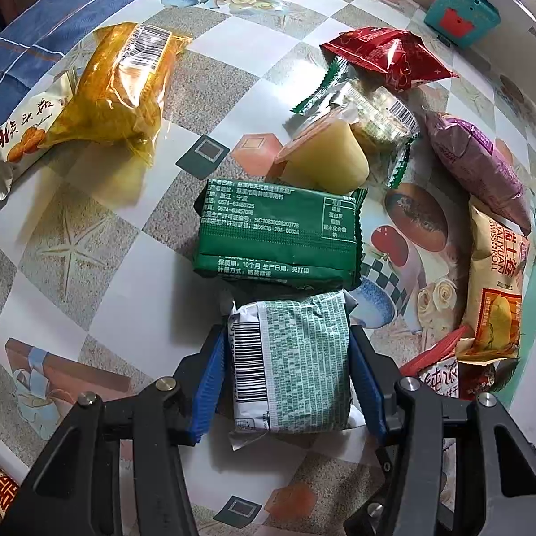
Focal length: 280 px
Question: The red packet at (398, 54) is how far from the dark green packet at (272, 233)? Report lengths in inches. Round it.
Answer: 6

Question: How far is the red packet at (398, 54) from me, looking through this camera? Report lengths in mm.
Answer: 136

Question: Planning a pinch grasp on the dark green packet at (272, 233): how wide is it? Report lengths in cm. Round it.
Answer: 4

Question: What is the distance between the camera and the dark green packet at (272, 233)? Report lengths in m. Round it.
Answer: 0.11

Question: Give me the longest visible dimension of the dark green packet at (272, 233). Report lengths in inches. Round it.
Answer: 3

